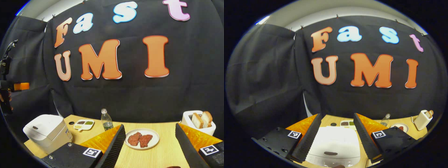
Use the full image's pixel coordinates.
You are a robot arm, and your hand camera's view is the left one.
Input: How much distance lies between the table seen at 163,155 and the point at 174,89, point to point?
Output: ~473 mm
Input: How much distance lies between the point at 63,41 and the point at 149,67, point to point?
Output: ~822 mm
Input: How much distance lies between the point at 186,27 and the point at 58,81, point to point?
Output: ~1207 mm
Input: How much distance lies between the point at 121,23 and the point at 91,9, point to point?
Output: ~374 mm
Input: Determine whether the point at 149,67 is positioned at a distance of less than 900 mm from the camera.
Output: Yep
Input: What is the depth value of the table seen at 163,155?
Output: ~337 mm
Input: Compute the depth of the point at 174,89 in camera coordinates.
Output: ~590 mm
